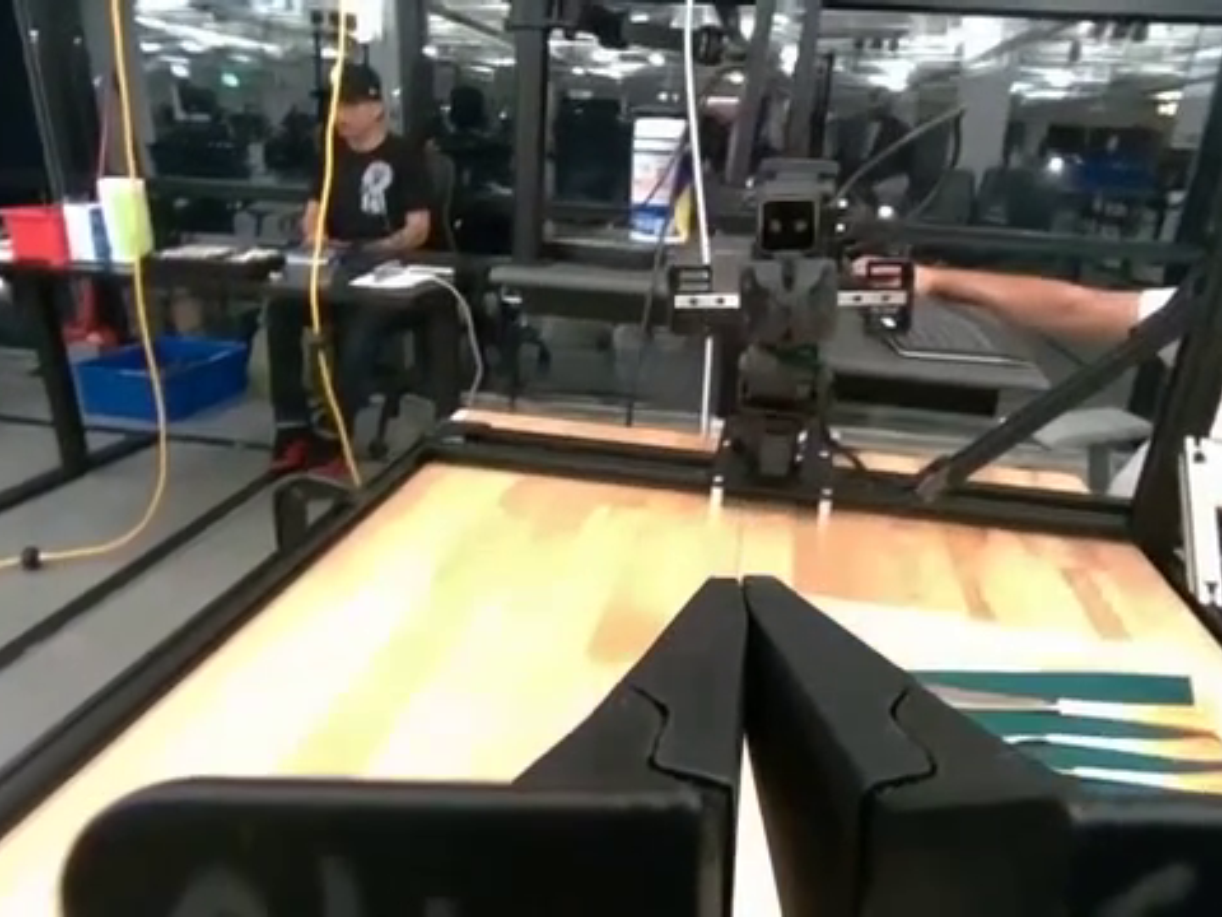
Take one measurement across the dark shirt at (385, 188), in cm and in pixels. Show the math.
True span ≈ 29.1 cm
Edges: (332, 188), (428, 188)
Span in the image = 428 − 332 = 96 px
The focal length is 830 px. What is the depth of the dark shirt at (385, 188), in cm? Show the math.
Depth = focal length × true span ÷ span in the image = 830 × 29.1 ÷ 96 = 251.6 cm
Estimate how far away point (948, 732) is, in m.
0.06
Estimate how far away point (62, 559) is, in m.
2.22
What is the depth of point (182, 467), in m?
2.80
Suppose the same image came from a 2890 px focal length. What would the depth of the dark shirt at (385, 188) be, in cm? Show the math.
Depth = focal length × true span ÷ span in the image = 2890 × 29.1 ÷ 96 = 876.0 cm
